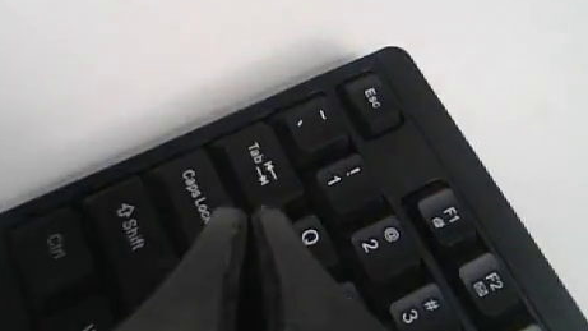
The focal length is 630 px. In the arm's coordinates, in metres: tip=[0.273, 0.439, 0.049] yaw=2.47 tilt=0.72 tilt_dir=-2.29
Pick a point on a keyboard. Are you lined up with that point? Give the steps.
Keyboard: pixel (356, 151)
Spot straight below the gripper: (231, 308)
Error right in the picture ~ 0.034 m
Error up in the picture ~ 0.041 m
Picture right, in the arm's axes = (cos(yaw), sin(yaw)) = (cos(2.47), sin(2.47)) = (-0.783, 0.622)
Picture up, in the arm's axes = (-sin(yaw), cos(yaw)) = (-0.622, -0.783)
Move = error right * picture right + error up * picture up = 0.034 * (-0.783, 0.622) + 0.041 * (-0.622, -0.783) = (-0.052, -0.011) m
New position = tip + move = (0.273, 0.439) + (-0.052, -0.011) = (0.221, 0.428) m
Distance to move = sqrt((-0.052)**2 + (-0.011)**2) = 0.053 m
Lined up (within 0.02 m)? 0.053 >= 0.02, so no
